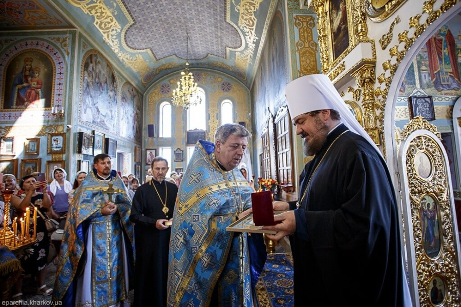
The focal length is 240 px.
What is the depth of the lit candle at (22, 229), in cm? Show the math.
Edges: (22, 217), (23, 240)
Real size ≈ 28.3 cm
Apparent size = √((23 - 22)² + (240 - 217)²) = 23 px
Distance from the camera = focal length · real size / apparent size = 240 · 28.3 / 23 = 295.3 cm
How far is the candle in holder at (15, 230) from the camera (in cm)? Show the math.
Edges: (14, 217), (15, 247)
Real size ≈ 38.4 cm
Apparent size = √((15 - 14)² + (247 - 217)²) = 30 px
Distance from the camera = focal length · real size / apparent size = 240 · 38.4 / 30 = 307.2 cm
